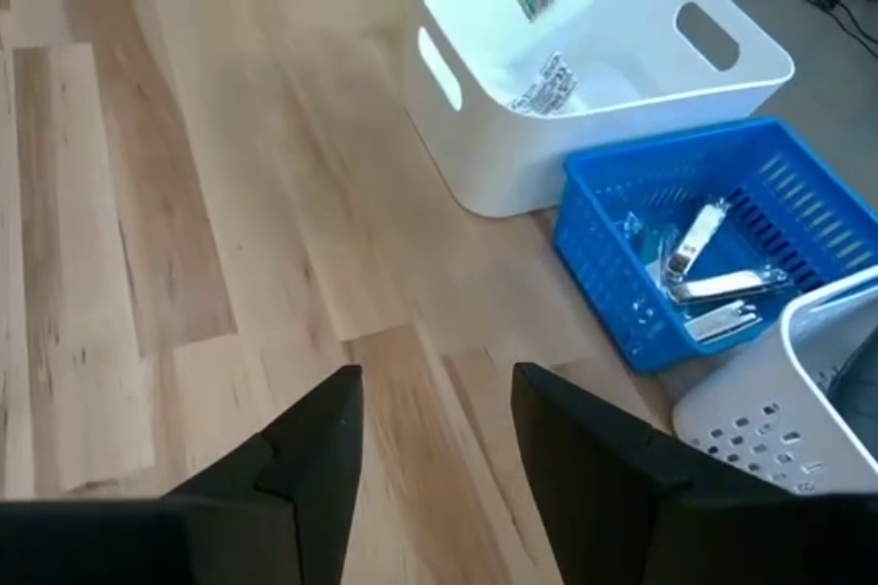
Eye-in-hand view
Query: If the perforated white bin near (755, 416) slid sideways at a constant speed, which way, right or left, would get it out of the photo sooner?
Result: right
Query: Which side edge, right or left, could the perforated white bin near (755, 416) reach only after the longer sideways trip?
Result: left
